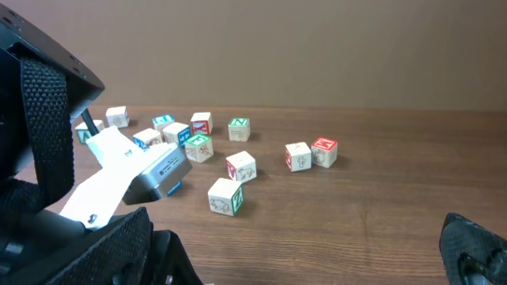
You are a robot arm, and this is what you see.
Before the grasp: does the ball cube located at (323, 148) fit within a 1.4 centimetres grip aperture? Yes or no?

No.

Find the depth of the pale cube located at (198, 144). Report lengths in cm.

Roughly 44.1 centimetres.

